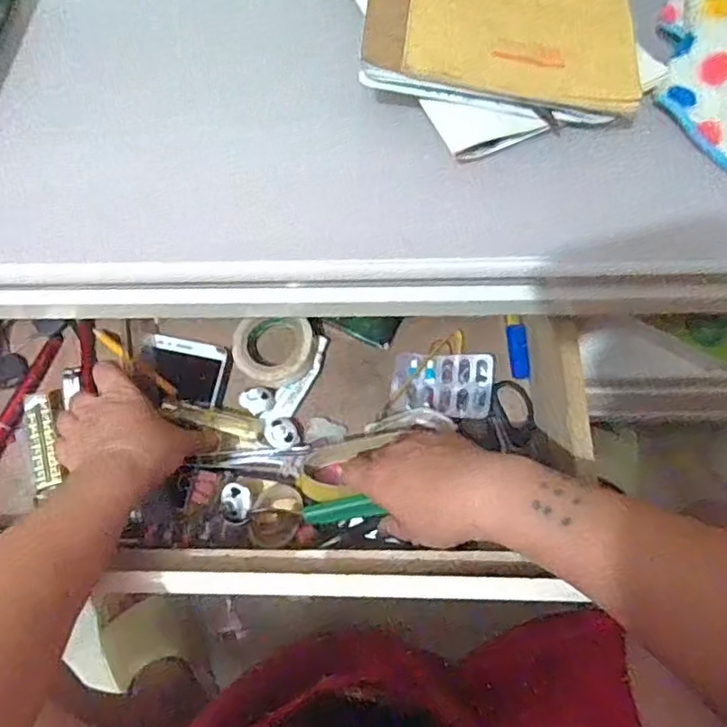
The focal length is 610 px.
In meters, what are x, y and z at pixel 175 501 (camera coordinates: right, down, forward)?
(-0.143, 0.105, 0.454)

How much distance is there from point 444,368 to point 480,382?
31 millimetres

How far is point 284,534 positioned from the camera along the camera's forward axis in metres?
0.454

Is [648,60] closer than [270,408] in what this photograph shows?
Yes

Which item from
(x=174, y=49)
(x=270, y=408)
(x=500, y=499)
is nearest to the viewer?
(x=500, y=499)

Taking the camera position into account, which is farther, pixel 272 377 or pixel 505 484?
pixel 272 377

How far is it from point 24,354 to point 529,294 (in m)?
0.417

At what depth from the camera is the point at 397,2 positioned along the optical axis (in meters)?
0.351

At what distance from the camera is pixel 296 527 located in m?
0.457

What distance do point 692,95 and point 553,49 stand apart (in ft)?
0.275

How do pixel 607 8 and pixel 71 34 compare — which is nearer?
pixel 607 8

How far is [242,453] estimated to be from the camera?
49.2cm

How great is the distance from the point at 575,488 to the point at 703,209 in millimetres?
169

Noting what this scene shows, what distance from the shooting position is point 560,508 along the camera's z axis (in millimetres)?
334

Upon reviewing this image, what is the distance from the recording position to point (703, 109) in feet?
1.172

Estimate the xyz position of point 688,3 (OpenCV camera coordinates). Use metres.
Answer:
(0.185, -0.206, 0.365)

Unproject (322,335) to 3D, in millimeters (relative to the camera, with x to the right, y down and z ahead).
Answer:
(-36, -23, 520)

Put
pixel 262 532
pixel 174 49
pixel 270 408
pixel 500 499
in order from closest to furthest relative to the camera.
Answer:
pixel 500 499 < pixel 262 532 < pixel 270 408 < pixel 174 49

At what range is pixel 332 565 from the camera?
0.399 metres

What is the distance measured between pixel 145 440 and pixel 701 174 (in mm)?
369

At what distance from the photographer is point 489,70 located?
33.6 centimetres

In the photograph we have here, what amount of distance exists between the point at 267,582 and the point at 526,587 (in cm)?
15.4

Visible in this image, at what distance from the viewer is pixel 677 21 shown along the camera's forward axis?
1.210ft
